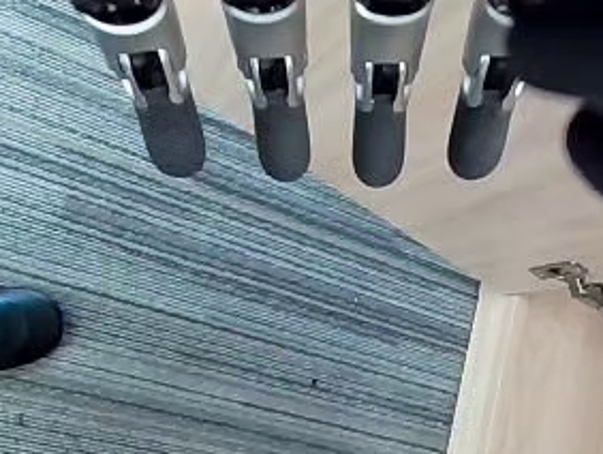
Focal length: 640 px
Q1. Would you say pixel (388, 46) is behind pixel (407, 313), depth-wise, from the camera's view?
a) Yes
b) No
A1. b

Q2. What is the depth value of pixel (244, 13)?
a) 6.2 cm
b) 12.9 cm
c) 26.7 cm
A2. b

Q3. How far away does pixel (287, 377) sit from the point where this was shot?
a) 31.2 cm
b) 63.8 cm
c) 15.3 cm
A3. b

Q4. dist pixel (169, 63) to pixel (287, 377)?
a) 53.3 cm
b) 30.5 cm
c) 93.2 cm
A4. a

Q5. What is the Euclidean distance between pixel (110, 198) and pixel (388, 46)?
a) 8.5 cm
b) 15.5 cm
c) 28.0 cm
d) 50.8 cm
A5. d

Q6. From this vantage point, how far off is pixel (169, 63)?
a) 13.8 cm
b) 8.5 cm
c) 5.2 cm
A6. a

